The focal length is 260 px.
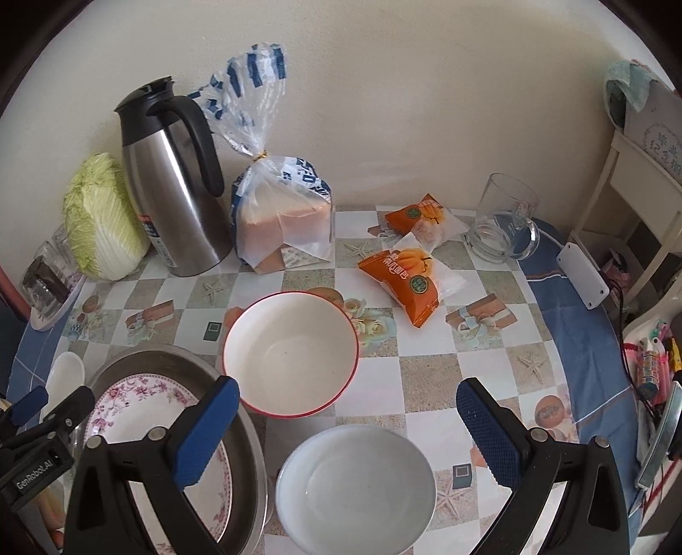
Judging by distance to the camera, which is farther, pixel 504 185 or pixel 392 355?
pixel 504 185

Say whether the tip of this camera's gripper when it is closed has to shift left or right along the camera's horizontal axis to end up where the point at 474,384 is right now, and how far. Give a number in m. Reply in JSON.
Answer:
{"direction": "right", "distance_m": 0.051}

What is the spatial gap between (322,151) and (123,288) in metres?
0.396

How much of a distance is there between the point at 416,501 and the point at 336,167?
428 millimetres

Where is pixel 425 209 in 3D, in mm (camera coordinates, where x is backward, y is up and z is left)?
(-350, 131, -115)

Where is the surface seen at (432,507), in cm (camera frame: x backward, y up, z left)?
(-13.5, -14.6, -6.1)

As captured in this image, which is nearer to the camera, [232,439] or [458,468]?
[232,439]

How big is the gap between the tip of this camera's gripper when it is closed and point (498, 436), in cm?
7.9

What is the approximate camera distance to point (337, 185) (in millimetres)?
398

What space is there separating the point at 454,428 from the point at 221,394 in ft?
0.716

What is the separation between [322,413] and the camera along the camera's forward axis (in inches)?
9.11

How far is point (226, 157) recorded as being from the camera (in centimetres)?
32.3

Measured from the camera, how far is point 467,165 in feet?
1.178

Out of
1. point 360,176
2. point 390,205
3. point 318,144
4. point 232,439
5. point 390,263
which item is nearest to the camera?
point 232,439

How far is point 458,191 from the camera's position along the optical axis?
40.1 cm

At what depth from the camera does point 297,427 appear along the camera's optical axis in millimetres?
222

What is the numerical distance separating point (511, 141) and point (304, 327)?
1.423 feet

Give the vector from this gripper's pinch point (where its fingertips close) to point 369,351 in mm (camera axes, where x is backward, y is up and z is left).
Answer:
(-141, -16, -24)

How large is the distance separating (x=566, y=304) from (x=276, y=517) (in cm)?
46.2

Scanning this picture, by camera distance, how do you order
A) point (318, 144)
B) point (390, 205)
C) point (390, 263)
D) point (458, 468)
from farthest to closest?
point (390, 205) → point (318, 144) → point (390, 263) → point (458, 468)

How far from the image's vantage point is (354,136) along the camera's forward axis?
331 mm

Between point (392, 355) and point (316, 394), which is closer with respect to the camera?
point (316, 394)

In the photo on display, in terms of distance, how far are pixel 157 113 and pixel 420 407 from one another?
418 mm

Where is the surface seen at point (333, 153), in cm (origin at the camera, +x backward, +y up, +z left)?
(-35.2, 22.3, 1.9)

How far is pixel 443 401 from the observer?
0.766 feet

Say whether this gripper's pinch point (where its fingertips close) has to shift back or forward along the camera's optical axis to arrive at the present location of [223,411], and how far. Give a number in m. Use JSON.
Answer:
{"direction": "back", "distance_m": 0.040}

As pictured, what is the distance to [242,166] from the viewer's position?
340 millimetres
